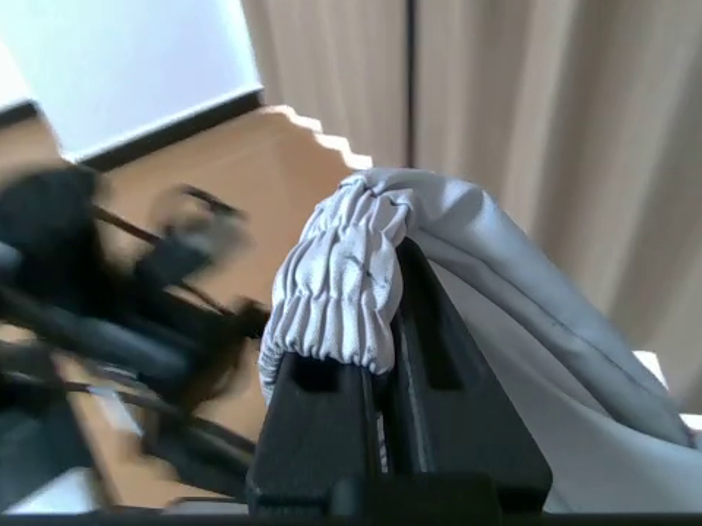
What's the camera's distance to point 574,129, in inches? approx. 31.5 inches
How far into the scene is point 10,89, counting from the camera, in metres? approx. 2.313 metres
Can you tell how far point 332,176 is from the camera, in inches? approx. 59.3 inches
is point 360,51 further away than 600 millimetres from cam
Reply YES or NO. YES
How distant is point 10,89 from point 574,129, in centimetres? approx. 265.6 centimetres
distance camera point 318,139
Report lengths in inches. approx. 61.6 inches
